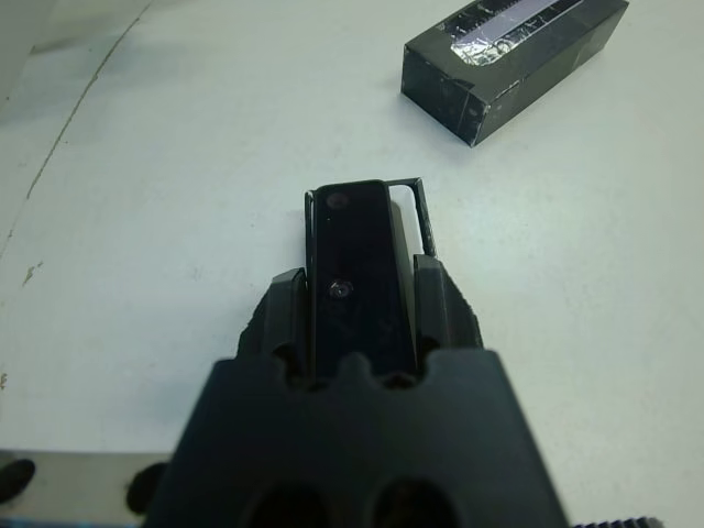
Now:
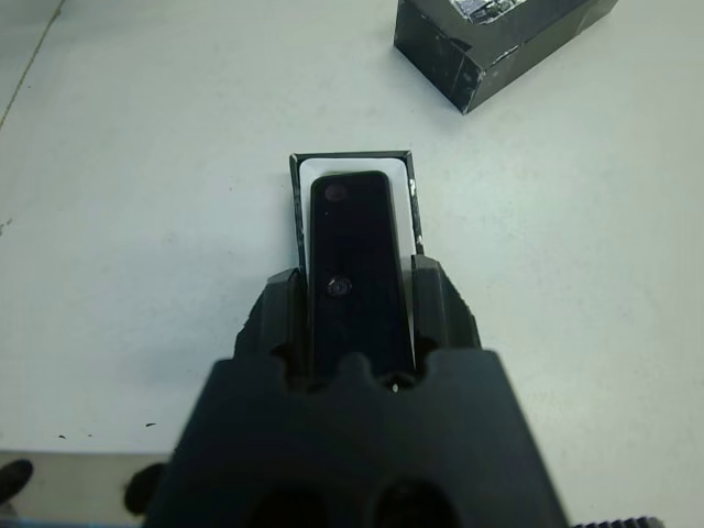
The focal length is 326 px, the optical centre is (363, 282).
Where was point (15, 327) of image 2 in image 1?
[37, 365]
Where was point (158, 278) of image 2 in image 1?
[180, 313]
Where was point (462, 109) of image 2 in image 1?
[470, 142]
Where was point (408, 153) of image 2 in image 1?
[418, 180]
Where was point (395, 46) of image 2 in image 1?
[402, 93]
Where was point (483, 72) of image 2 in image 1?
[488, 105]
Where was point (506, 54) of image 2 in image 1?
[509, 88]
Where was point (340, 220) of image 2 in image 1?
moved
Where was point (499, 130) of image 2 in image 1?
[508, 159]
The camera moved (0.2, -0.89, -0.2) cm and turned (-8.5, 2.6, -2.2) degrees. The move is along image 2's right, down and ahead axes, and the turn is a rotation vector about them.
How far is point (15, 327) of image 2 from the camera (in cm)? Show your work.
In image 1: (37, 365)
Lens distortion: too large to triangulate
Depth: about 13.3 cm
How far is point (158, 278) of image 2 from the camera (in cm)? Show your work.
In image 1: (180, 313)
Lens distortion: small
Without the rotation = (180, 313) rotated by (8.5, -2.6, 2.2) degrees = (160, 257)
Parallax in y = 257 - 278 = -21 px
Pixels from centre = 257 - 282 = -25 px
Depth = (focal length * move down - pixels from centre * move ahead) / parallax = (326 * (-0.89) - (-25) * (-0.2)) / (-21) = (-290.14 - 5) / (-21) = -295.14 / (-21) = 14.1 cm
